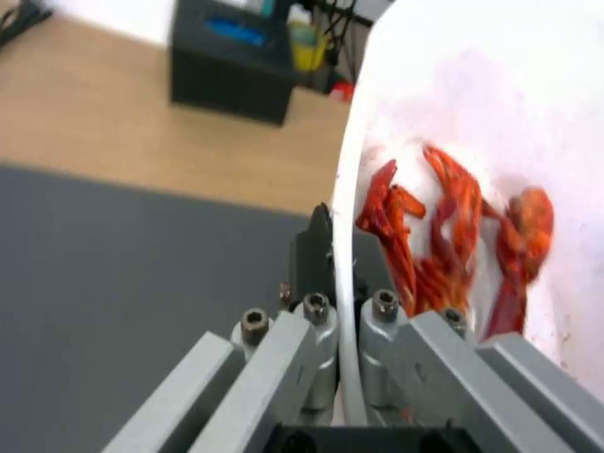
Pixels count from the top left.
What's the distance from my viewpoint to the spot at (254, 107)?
About 0.554 meters from the camera.
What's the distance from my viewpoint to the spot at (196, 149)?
About 0.508 meters from the camera.
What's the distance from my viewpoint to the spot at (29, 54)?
About 0.490 meters from the camera.
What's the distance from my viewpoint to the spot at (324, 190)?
About 0.561 meters from the camera.
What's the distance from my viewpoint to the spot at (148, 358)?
About 0.347 meters from the camera.
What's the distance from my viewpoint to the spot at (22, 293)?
About 0.334 meters from the camera.
